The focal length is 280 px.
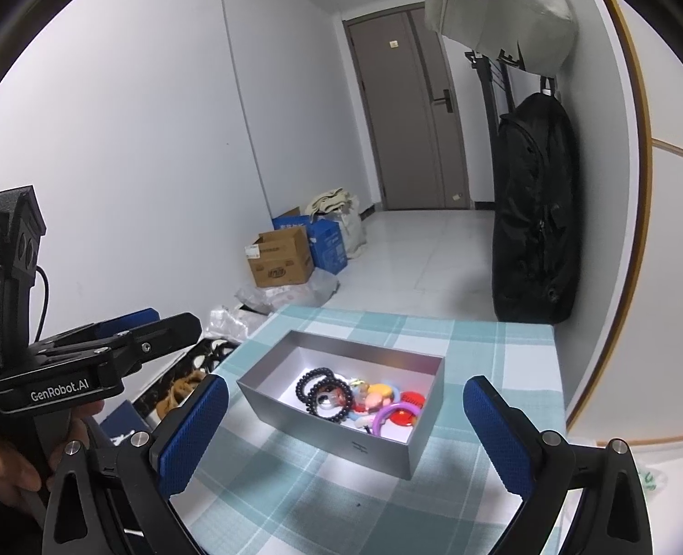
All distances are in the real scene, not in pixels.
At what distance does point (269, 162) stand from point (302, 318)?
1.25 meters

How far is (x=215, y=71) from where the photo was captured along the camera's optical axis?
101.3 centimetres

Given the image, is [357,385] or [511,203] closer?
[357,385]

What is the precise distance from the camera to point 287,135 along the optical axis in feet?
5.06

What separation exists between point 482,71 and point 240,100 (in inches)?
44.68

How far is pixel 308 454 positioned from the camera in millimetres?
228

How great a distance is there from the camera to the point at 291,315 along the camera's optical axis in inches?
18.60

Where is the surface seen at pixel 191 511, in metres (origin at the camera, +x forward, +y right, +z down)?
(0.169, -0.145, 0.217)

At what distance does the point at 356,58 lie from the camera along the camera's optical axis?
2006 millimetres

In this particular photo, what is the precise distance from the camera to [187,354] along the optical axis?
102.9 centimetres

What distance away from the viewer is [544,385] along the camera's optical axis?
224 millimetres

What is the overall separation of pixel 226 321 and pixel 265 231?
0.55 m

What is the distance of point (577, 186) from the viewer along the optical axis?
0.32 m

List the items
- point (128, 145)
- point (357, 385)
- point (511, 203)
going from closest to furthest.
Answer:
point (357, 385) < point (511, 203) < point (128, 145)

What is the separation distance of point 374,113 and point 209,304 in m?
2.11

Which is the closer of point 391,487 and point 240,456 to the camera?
point 391,487

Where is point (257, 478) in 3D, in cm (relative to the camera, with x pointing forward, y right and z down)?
(20.8, -8.1, 18.6)

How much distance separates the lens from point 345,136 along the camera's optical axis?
2.14 meters

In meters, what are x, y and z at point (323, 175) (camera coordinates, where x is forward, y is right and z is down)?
(1.908, -0.127, -0.723)

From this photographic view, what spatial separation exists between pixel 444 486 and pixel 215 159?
136.4 cm

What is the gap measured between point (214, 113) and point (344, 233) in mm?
975

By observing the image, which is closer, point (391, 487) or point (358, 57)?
point (391, 487)

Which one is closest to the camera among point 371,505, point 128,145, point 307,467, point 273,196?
point 371,505
